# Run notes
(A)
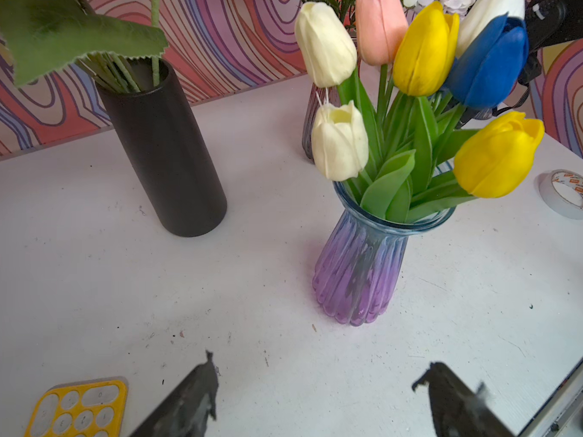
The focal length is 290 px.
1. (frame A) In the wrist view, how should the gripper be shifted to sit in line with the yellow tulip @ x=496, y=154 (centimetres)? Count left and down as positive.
[-8.7, -5.1]
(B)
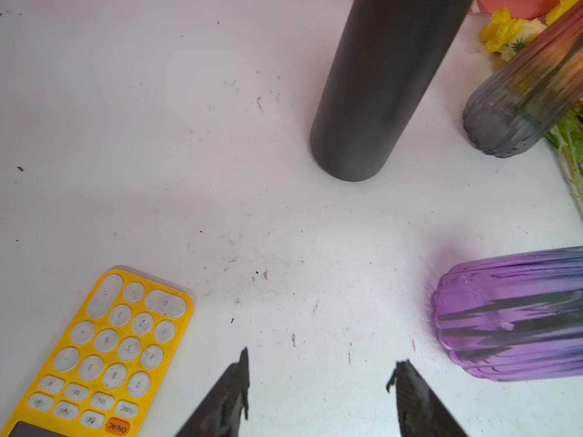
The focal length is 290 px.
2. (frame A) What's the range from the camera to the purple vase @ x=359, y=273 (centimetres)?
28.8
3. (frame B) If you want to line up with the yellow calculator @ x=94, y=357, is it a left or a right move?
left
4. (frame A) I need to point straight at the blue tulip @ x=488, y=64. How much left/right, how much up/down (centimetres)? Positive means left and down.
[-8.7, -8.7]
